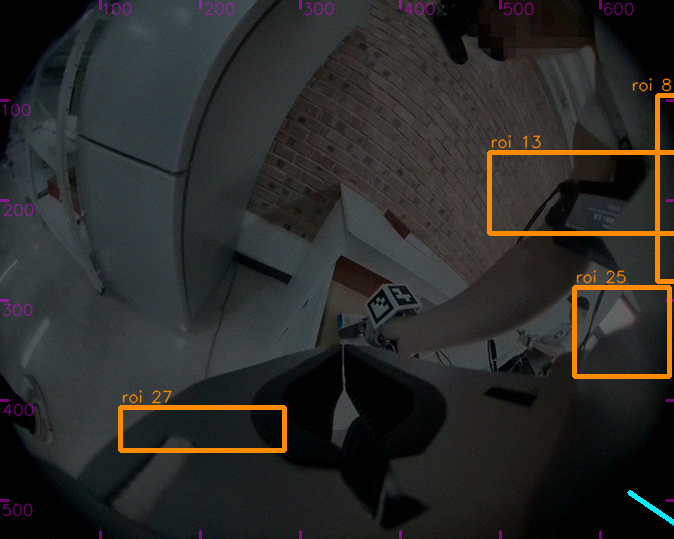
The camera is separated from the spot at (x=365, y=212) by 51.3cm.
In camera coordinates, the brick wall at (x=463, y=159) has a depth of 67.6cm.
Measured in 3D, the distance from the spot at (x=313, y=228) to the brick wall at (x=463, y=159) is 99.5cm.
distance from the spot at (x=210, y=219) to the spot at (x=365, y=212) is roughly 51.9cm
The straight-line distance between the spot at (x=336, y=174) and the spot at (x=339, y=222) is 41.6cm.
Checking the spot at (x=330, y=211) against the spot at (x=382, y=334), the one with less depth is the spot at (x=382, y=334).
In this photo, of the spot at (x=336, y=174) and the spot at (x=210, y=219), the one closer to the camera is the spot at (x=210, y=219).
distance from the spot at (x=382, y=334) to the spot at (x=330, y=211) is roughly 73.7cm
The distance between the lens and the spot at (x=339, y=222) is 49.5cm.
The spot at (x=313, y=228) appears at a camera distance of 92.1cm.
